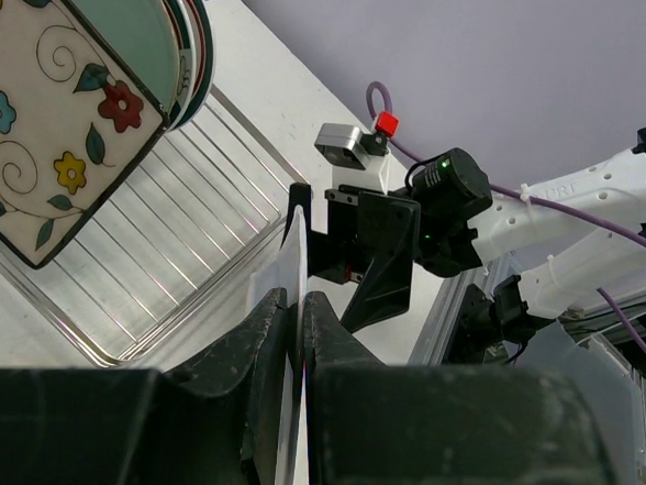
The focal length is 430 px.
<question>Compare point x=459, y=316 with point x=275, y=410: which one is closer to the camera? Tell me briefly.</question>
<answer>Should be point x=275, y=410.</answer>
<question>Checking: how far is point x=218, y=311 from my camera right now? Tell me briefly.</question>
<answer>Close to 50.9 centimetres.</answer>
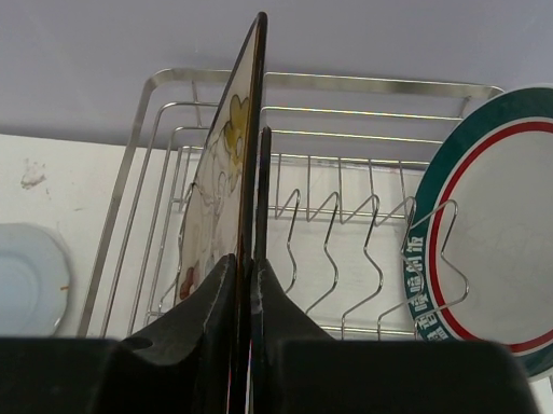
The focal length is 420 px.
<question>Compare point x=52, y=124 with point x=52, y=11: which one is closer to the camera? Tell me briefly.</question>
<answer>Should be point x=52, y=11.</answer>
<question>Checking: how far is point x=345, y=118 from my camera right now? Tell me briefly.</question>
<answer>Close to 40.3 centimetres.</answer>
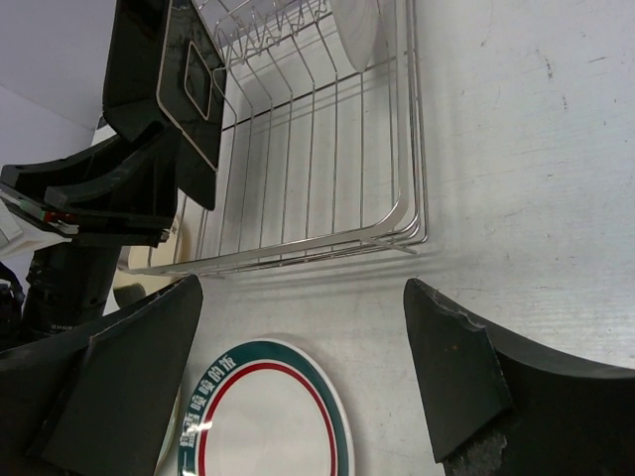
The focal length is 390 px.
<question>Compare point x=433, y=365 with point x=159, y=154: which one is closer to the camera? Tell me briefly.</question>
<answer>Should be point x=433, y=365.</answer>
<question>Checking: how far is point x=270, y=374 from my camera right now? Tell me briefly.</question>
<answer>Close to 36.9 centimetres.</answer>
